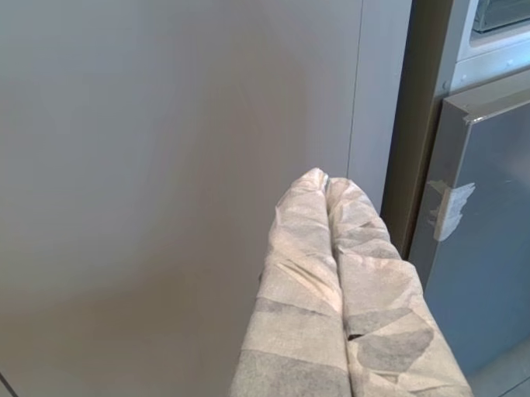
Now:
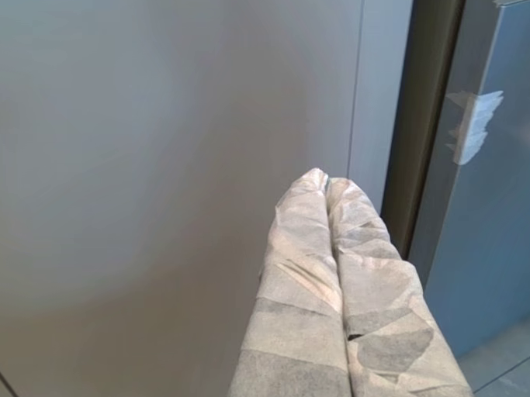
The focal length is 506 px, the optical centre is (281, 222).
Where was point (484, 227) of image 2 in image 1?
[464, 285]
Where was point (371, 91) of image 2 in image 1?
[360, 181]
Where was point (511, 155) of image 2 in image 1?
[486, 227]
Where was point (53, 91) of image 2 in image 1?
[98, 222]
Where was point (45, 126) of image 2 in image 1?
[91, 247]
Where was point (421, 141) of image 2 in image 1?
[406, 216]
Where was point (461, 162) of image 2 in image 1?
[439, 239]
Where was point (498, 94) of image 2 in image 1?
[471, 185]
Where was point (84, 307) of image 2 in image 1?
[115, 375]
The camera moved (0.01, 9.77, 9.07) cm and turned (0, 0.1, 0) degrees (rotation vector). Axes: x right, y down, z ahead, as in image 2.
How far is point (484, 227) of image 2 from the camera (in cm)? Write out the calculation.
Match in image 1: (464, 285)
Lens distortion: small
With the camera's turn undone = (464, 285) rotated by (0, -0.1, 0) degrees = (463, 285)
Parallax in y = 285 - 227 = 58 px
Pixels from centre = 285 - 222 = 63 px
Depth = (focal length · move down - pixels from centre · move ahead) / parallax = (506 · 9.77 - 63 · 9.07) / 58 = (4943.62 - 571.41) / 58 = 4372.21 / 58 = 75.4 cm
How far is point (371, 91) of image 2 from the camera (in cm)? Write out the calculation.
Match in image 1: (360, 181)
Lens distortion: small
With the camera's turn undone = (360, 181) rotated by (0, -0.1, 0) degrees = (359, 181)
Parallax in y = 181 - 91 = 90 px
Pixels from centre = 181 - 222 = -41 px
Depth = (focal length · move down - pixels from centre · move ahead) / parallax = (506 · 9.77 - (-41) · 9.07) / 90 = (4943.62 - (-371.87)) / 90 = 5315.49 / 90 = 59.1 cm
